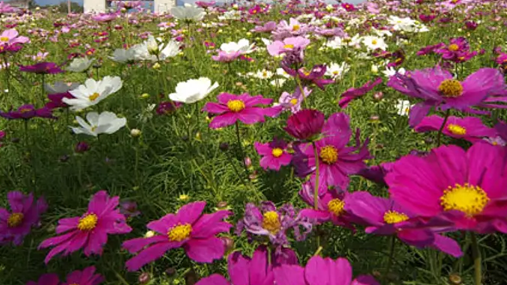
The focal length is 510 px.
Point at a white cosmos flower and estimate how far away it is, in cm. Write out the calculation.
Pixel: (92, 92)
Opposite edges: (63, 104), (121, 78)
Size in the image = sqrt((121 - 63)**2 + (104 - 78)**2) = 64 px
Real size ~ 6.7 cm
Depth = focal length * real size / size in the image = 510 * 6.7 / 64 = 53.4 cm
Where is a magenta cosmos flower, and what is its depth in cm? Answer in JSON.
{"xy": [471, 186], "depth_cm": 26.3}
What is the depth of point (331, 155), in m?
0.365
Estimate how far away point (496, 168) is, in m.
0.259
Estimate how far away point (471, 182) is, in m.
0.266
